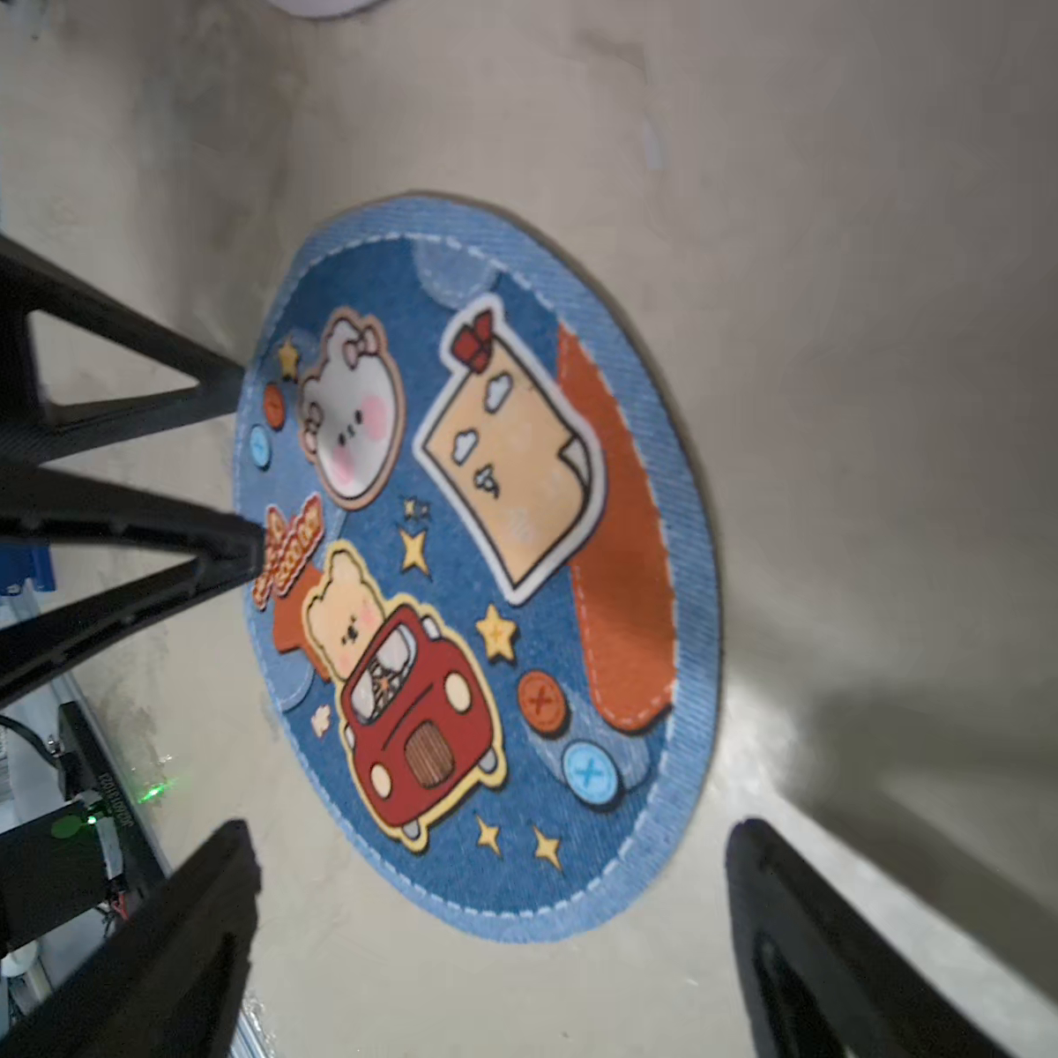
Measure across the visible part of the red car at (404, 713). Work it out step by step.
Real span ~ 5.1 cm
Opposite edges: (360, 660), (468, 790)
Span in pixels = sqrt((468 - 360)**2 + (790 - 660)**2) = 169 px
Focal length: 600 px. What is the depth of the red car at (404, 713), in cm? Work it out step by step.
Distance = focal length * real span / span in pixels = 600 * 5.1 / 169 = 18.1 cm
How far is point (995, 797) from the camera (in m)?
0.087
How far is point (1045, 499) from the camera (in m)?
0.079
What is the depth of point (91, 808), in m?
0.387
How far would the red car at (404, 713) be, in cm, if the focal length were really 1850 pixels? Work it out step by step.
Distance = focal length * real span / span in pixels = 1850 * 5.1 / 169 = 55.8 cm
